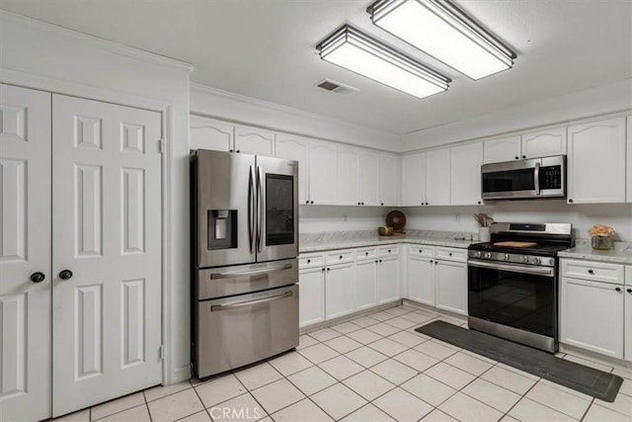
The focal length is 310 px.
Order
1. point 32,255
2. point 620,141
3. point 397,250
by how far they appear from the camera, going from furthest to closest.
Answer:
point 397,250 > point 620,141 > point 32,255

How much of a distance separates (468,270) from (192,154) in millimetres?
3167

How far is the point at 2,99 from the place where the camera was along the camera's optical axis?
1.84 metres

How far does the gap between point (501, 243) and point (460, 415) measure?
219 centimetres

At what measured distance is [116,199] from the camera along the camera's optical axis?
7.20ft

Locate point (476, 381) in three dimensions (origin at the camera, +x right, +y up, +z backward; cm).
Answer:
(126, -134, -240)

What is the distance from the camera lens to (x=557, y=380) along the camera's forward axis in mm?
2395

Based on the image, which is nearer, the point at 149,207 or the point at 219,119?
the point at 149,207

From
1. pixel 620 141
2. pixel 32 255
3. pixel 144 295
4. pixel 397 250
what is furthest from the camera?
pixel 397 250

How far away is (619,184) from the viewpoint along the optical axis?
2893 millimetres

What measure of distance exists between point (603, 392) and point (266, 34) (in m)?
3.49

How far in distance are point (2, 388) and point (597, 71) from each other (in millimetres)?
4888

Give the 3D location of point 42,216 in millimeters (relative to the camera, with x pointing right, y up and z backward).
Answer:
(-1748, -38, -1961)

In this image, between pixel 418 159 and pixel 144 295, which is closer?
pixel 144 295

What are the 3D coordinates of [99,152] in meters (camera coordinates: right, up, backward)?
(-1.51, 0.41, -2.13)

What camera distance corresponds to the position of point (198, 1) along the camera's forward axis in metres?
1.75

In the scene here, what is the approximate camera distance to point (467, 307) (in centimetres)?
357

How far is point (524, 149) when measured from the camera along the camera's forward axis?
3520mm

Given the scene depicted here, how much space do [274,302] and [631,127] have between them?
3662 mm

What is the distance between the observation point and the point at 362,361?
2748mm

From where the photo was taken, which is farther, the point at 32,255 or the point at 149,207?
the point at 149,207

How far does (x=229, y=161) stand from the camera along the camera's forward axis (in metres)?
2.52

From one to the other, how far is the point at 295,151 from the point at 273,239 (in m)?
1.33
